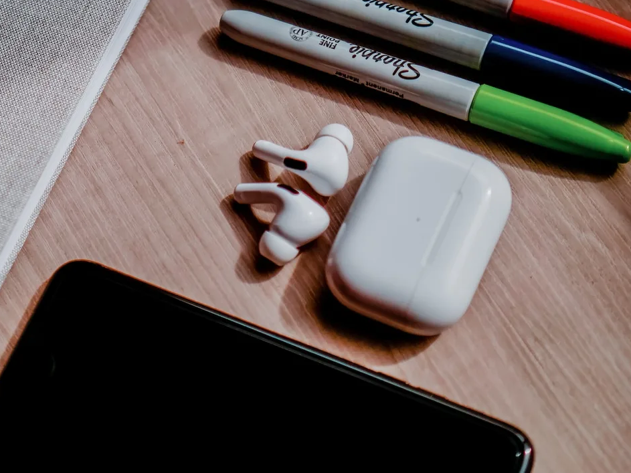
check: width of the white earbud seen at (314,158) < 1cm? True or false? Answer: False
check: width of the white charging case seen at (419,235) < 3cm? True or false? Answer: False
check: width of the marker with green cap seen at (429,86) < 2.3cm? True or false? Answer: True
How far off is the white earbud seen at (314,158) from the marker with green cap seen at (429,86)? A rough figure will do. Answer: 4cm
